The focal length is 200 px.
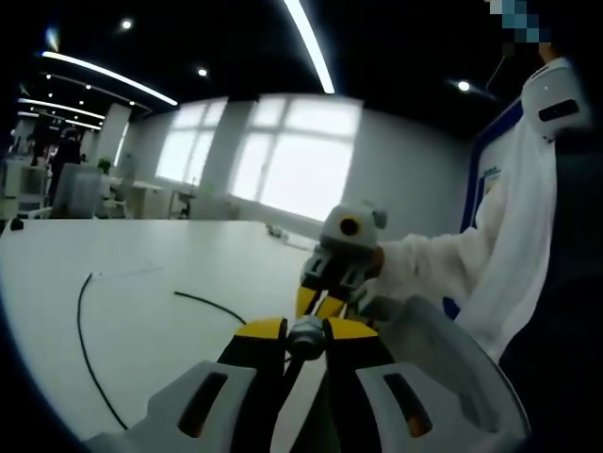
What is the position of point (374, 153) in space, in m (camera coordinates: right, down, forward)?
(0.864, -0.913, 2.228)

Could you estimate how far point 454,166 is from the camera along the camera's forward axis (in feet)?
6.312

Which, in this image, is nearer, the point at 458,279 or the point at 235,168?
the point at 458,279

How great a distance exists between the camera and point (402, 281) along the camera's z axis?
0.330 metres

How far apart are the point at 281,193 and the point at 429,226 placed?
193.4cm

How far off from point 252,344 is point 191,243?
36.51 inches

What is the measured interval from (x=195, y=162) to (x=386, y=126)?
3.021 meters

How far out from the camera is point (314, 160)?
8.103 feet

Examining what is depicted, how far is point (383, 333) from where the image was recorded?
0.288m

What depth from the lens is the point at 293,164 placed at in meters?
2.543

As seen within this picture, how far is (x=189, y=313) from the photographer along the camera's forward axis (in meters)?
0.383

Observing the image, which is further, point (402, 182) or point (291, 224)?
point (291, 224)

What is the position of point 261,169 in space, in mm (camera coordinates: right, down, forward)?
(-595, -814, 2664)

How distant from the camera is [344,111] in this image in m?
2.326

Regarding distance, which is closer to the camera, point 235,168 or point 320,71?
point 320,71

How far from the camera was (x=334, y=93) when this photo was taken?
90.50 inches

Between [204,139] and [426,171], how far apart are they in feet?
11.153

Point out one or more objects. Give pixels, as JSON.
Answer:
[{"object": "round grey cable gland", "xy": [307, 335]}]
